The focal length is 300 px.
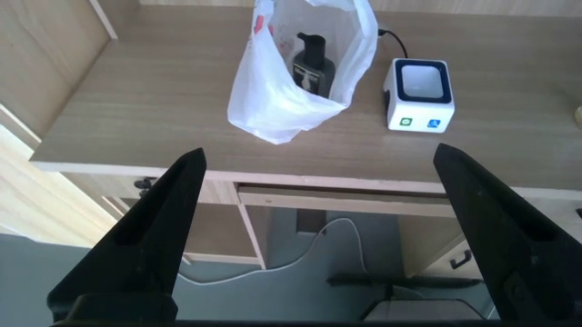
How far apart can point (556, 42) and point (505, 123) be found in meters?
0.308

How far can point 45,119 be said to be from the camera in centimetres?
53.3

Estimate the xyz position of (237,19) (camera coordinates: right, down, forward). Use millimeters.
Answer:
(-116, -350, 695)

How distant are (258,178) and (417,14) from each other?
56.5 cm

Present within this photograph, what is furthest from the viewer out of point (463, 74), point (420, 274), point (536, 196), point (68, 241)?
point (68, 241)

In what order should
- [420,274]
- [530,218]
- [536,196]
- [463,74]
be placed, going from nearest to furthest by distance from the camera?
1. [530,218]
2. [536,196]
3. [463,74]
4. [420,274]

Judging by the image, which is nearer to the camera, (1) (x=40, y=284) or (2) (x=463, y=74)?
(2) (x=463, y=74)

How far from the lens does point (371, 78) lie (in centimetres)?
58.0

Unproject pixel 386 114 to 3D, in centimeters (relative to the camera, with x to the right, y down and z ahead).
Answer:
(17.2, -9.8, 52.7)

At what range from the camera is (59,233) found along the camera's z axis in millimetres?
962

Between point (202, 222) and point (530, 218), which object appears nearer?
point (530, 218)

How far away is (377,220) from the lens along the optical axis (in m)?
1.162

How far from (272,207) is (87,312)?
1.128 m

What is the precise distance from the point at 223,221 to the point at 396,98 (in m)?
0.749

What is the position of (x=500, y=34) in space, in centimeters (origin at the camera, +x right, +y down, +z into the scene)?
(46.7, -30.0, 65.7)

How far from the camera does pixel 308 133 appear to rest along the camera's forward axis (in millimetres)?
504

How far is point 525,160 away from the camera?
47.1cm

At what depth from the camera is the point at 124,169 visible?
1.558 ft

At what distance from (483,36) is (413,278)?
2.495 ft

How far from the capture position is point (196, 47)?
636 mm

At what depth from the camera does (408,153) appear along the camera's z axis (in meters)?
0.479

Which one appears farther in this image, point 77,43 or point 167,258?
point 77,43

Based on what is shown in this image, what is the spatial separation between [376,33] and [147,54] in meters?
0.459
